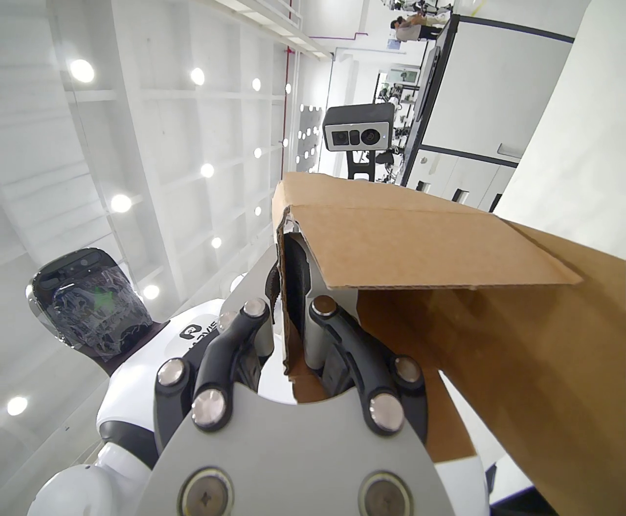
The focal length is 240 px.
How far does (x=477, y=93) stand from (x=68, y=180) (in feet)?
14.74

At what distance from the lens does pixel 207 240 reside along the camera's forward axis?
4.74 metres

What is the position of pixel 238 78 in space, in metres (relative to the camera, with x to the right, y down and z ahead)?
(-1.411, -3.565, 4.783)

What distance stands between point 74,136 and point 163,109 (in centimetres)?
128.1

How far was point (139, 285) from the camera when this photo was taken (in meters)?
3.88

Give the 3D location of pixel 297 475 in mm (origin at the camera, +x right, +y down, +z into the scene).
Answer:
(-2, 47, 46)

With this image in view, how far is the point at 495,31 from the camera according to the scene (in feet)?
1.80

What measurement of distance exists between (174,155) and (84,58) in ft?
5.61

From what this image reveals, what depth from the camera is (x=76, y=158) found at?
10.085ft

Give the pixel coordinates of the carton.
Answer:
[420,244]

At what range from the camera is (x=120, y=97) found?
10.349 feet

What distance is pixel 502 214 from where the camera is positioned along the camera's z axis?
1.722 ft

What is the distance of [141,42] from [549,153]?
4.91 m

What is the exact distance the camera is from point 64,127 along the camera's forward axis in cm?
289.8

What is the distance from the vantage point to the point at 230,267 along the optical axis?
17.827 ft

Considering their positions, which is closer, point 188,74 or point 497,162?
point 497,162

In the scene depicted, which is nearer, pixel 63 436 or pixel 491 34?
pixel 491 34

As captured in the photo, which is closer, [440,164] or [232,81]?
[440,164]
